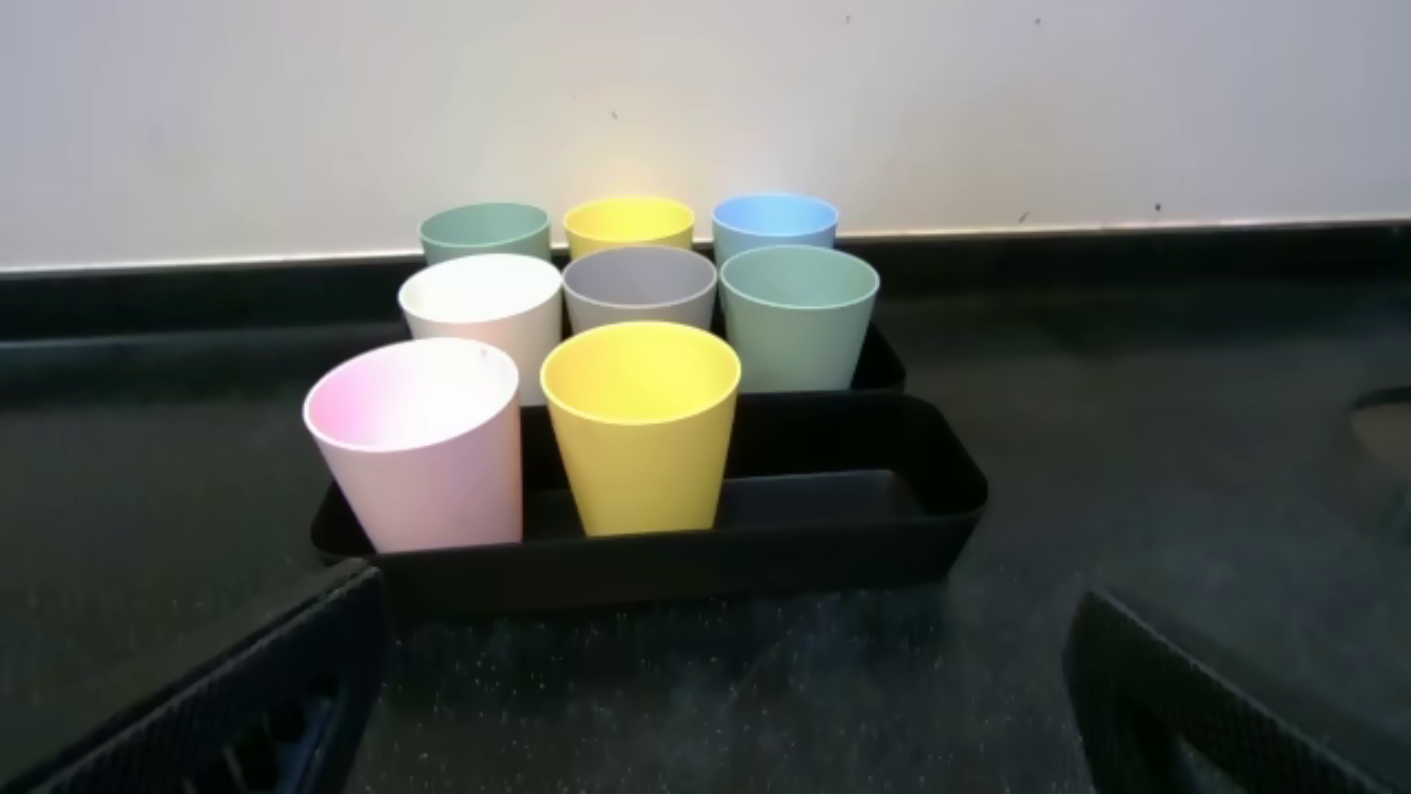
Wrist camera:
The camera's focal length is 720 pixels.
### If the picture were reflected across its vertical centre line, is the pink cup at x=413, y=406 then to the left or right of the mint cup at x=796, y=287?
Right

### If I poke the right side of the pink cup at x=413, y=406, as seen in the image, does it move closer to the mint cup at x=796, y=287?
No

